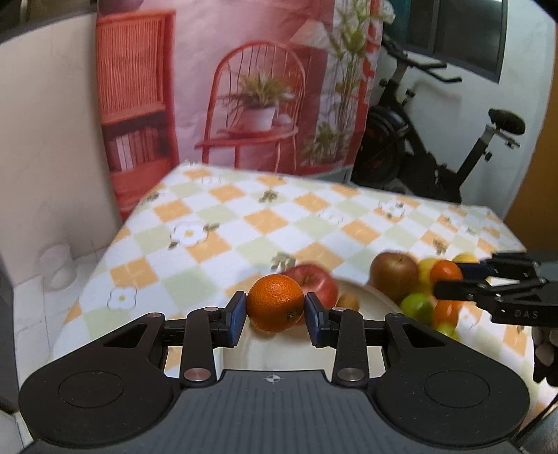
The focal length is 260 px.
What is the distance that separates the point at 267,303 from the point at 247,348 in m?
0.12

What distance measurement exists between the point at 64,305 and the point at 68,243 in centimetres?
27.5

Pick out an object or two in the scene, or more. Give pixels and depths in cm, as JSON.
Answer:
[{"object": "small brownish fruit", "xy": [347, 300], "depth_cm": 27.1}, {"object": "exercise bike", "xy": [419, 147], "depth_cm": 119.2}, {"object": "white plate", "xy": [279, 353], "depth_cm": 24.1}, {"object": "red apple", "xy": [316, 283], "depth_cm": 24.7}, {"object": "checked tablecloth", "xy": [244, 217], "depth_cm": 42.6}, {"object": "brown-red apple", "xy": [394, 276], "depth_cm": 27.9}]

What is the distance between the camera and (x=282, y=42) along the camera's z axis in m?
0.73

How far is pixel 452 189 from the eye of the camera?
111.6cm

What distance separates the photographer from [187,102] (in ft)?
2.21

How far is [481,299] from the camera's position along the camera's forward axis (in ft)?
0.54

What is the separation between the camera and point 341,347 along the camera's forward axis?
0.08 m

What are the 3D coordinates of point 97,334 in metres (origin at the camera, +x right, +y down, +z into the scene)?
(-0.194, 0.109, 0.227)

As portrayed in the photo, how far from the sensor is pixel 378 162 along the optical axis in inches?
55.67

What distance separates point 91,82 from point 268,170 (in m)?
0.79

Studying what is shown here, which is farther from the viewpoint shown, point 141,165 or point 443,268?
point 141,165

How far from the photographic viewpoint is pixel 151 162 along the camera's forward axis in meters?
0.70

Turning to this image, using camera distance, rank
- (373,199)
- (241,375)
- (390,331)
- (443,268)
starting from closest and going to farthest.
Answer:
(241,375), (390,331), (443,268), (373,199)

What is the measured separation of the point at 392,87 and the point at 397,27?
0.69 metres

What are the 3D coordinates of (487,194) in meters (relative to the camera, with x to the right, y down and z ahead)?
(1.285, -0.247, 1.164)

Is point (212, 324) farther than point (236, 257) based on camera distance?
No

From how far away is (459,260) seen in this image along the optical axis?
31.8 cm
